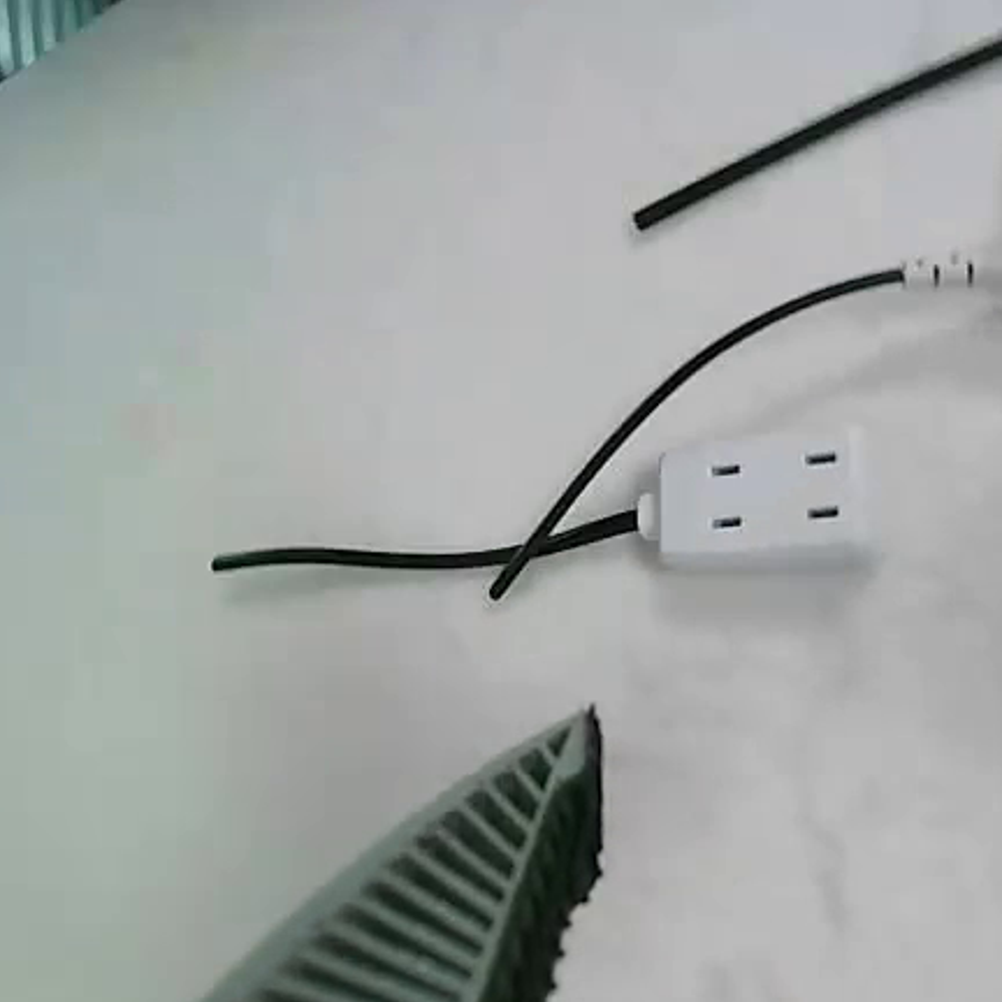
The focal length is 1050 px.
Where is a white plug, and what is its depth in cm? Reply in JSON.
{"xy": [759, 499], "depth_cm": 22.1}
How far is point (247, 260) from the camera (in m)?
0.28
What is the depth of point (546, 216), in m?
0.25
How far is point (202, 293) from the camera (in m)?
0.28
